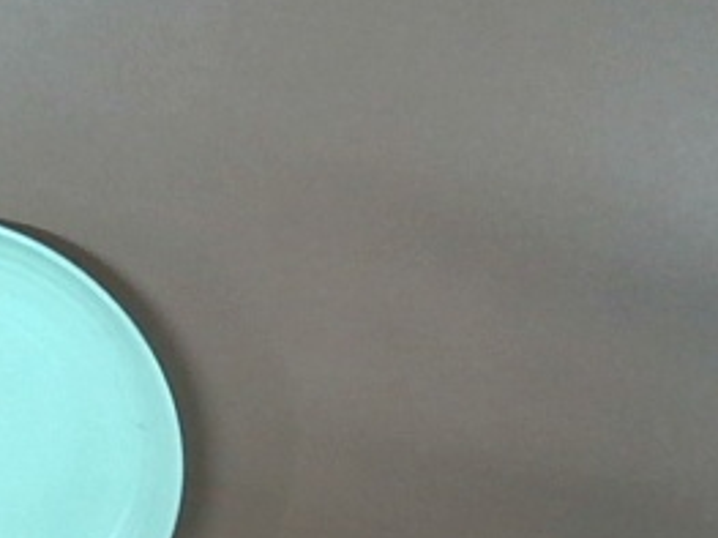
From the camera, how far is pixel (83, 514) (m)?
0.44
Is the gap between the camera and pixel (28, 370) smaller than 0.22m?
nope
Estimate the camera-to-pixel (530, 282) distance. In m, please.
0.45
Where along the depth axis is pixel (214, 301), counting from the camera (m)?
0.44
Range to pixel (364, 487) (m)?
0.46
